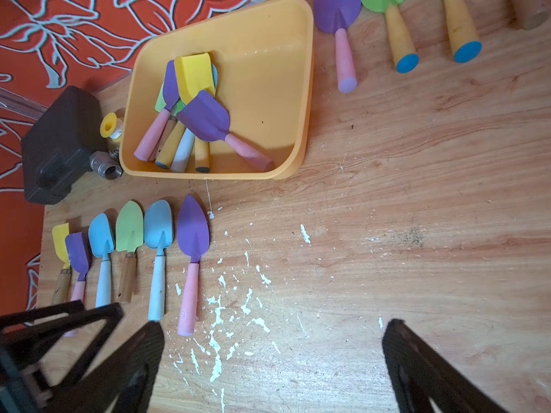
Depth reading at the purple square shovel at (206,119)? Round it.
41 cm

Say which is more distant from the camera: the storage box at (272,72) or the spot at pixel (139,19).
the spot at pixel (139,19)

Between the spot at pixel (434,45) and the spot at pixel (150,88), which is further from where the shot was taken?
the spot at pixel (150,88)

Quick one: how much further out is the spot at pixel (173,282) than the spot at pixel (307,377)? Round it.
11 cm

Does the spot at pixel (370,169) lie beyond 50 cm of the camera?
nope

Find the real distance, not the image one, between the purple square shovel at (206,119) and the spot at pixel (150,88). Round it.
18 cm

